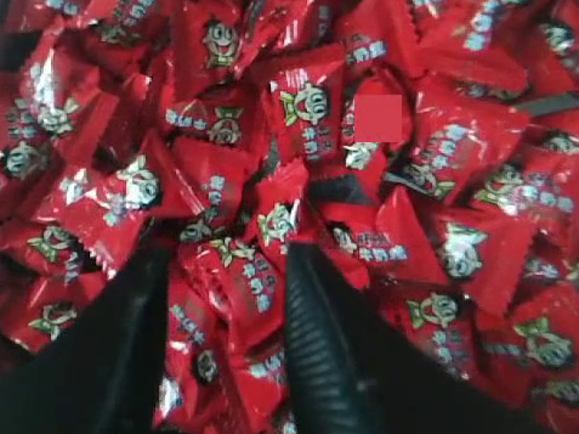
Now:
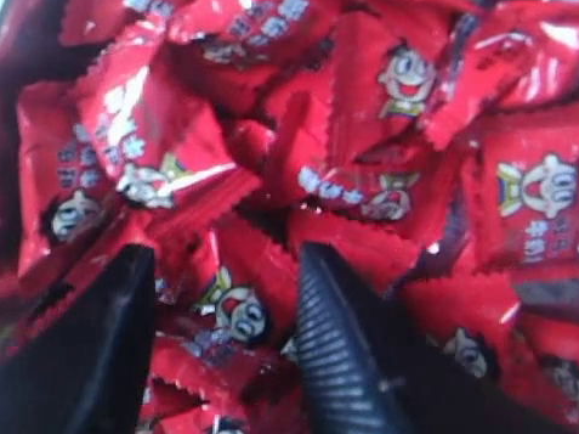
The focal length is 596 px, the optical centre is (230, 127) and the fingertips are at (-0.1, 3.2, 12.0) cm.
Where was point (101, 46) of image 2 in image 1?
[32, 35]
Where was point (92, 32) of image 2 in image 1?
[28, 23]
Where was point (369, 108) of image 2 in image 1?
[200, 62]
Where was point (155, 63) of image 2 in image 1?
[60, 41]
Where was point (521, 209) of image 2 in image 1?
[296, 120]
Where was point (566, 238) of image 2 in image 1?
[329, 140]
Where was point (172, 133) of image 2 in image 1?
[72, 85]
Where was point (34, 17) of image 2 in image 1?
out of view
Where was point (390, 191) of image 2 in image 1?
[224, 120]
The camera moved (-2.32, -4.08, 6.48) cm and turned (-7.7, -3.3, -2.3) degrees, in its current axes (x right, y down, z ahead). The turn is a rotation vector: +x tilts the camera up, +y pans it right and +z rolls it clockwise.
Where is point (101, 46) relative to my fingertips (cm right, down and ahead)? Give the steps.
Same point in image 1: (32, 35)
Lens distortion: small
With the camera's turn undone = (32, 35) rotated by (7.7, 3.3, 2.3) degrees = (69, -54)
Disparity in y = -54 - 46 = -100 px
Pixels from centre = -54 - 127 = -181 px
Depth = (focal length * move down - pixels from centre * move ahead) / disparity = (596 * (-4.08) - (-181) * 6.48) / (-100) = (-2431.68 - (-1172.88)) / (-100) = -1258.8 / (-100) = 12.6 cm
Right of the camera = (x - centre x) * depth / focal length = (101 - 230) * 12.6 / 596 = -2.7 cm
Down from the camera = (y - centre y) * depth / focal length = (46 - 127) * 12.6 / 596 = -1.7 cm
From the fingertips = (right, down, depth) - fingertips = (-2.7, -1.7, 12.6) - (-0.1, 3.2, 12.0) = (-2.6, -4.9, 0.6) cm
Between the fingers? no
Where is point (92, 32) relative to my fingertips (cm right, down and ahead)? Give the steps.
Same point in image 1: (28, 23)
Lens distortion: small
With the camera's turn undone = (28, 23) rotated by (7.7, 3.3, 2.3) degrees = (65, -67)
Disparity in y = -67 - 32 = -99 px
Pixels from centre = -67 - 127 = -194 px
Depth = (focal length * move down - pixels from centre * move ahead) / disparity = (596 * (-4.08) - (-194) * 6.48) / (-99) = (-2431.68 - (-1257.12)) / (-99) = -1174.56 / (-99) = 11.9 cm
Right of the camera = (x - centre x) * depth / focal length = (92 - 230) * 11.9 / 596 = -2.8 cm
Down from the camera = (y - centre y) * depth / focal length = (32 - 127) * 11.9 / 596 = -1.9 cm
From the fingertips = (right, down, depth) - fingertips = (-2.8, -1.9, 11.9) - (-0.1, 3.2, 12.0) = (-2.7, -5.1, -0.1) cm
Between the fingers? no
